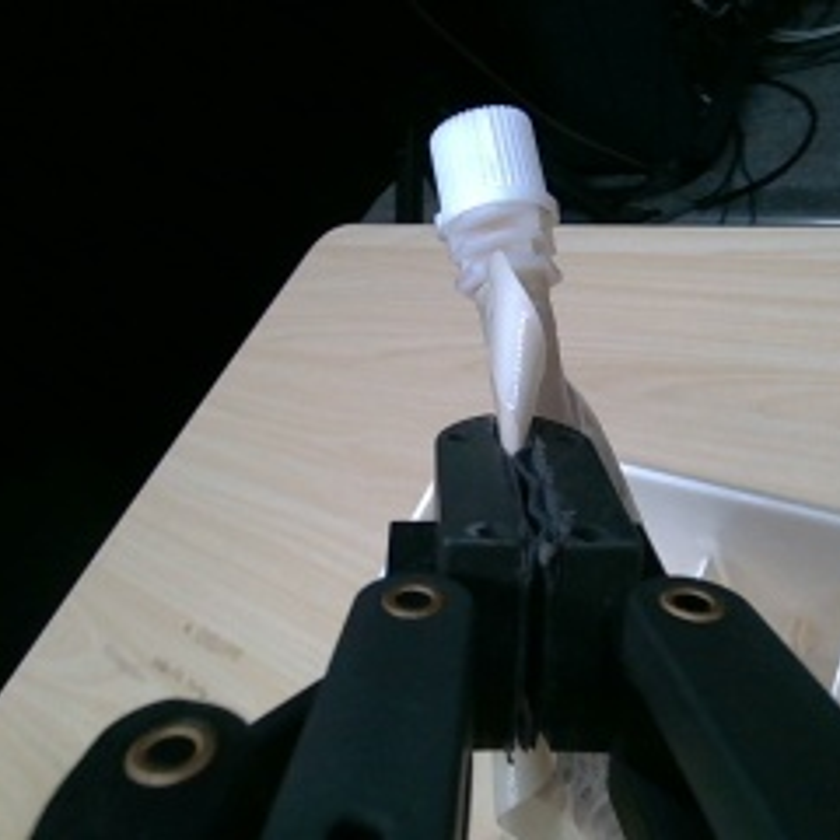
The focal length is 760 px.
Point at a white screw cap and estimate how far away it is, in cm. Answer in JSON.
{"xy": [484, 148], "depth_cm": 9.8}
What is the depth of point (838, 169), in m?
1.210
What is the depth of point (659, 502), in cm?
24.8
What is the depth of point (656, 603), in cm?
7.0
